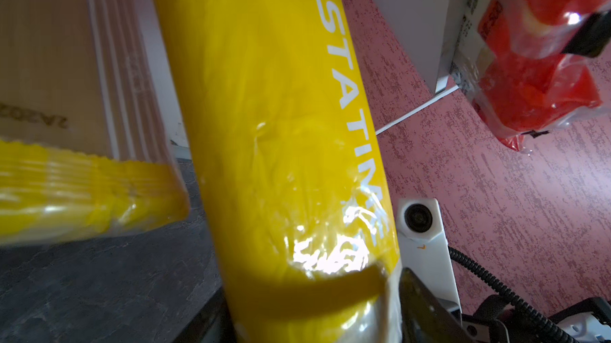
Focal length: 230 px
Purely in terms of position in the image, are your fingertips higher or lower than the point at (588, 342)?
higher
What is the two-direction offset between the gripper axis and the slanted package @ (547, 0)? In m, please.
0.074 right / 0.096 up
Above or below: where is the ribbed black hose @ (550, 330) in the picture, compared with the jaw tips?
below
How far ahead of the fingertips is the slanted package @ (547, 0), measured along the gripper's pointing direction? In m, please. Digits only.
0.025
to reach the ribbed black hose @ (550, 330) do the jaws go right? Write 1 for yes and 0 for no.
1
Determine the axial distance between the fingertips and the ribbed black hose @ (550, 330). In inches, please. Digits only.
1.6
